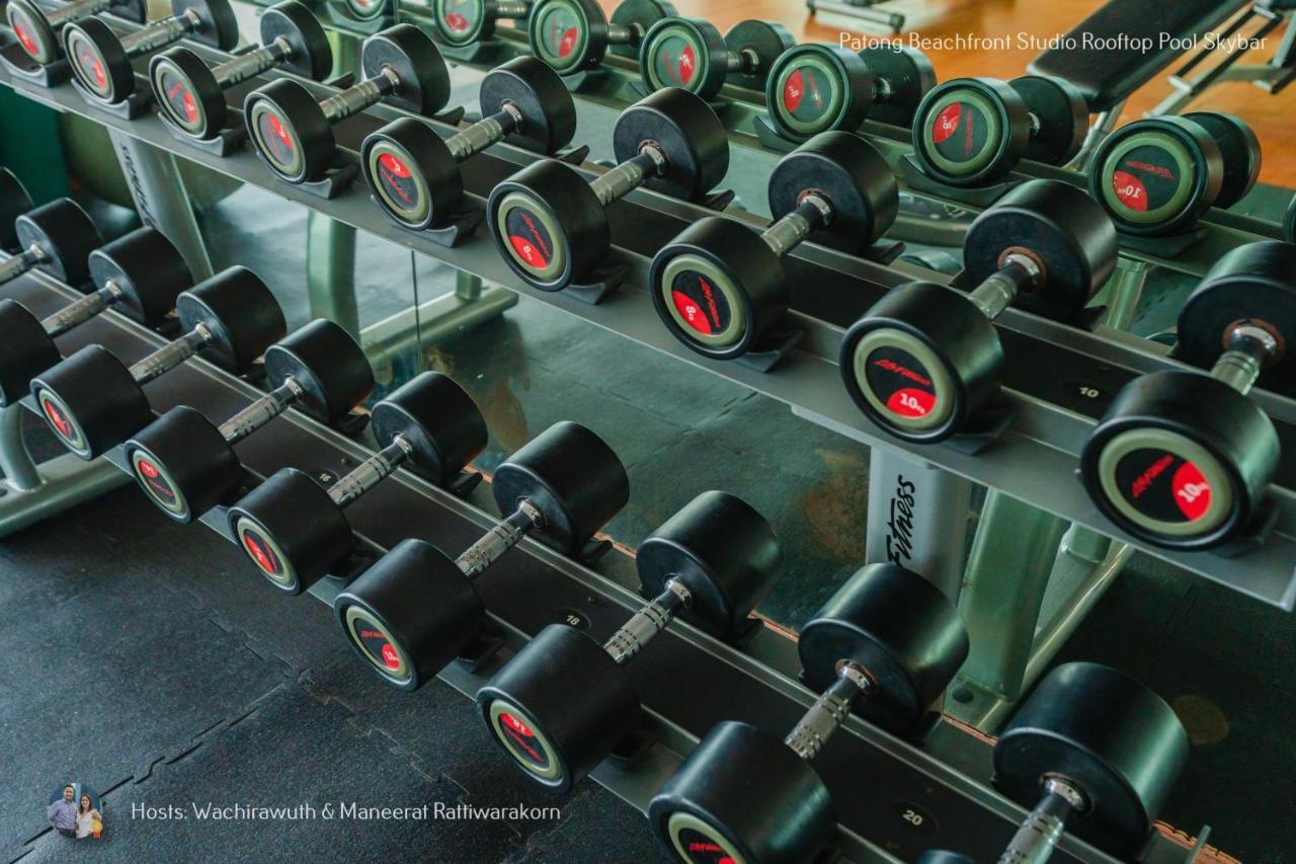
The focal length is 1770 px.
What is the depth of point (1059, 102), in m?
1.85
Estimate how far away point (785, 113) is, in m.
1.88
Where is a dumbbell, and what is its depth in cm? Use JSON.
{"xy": [851, 676], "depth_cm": 143.3}
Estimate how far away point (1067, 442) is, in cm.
131.2
